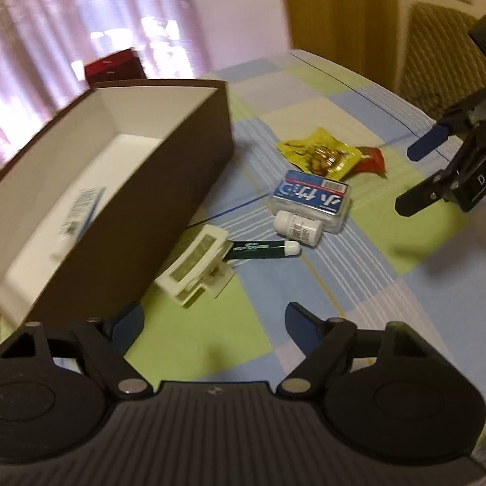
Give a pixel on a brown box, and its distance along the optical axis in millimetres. [165, 180], 258 mm
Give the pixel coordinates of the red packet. [371, 161]
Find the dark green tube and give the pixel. [260, 249]
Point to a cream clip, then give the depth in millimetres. [193, 267], 259 mm
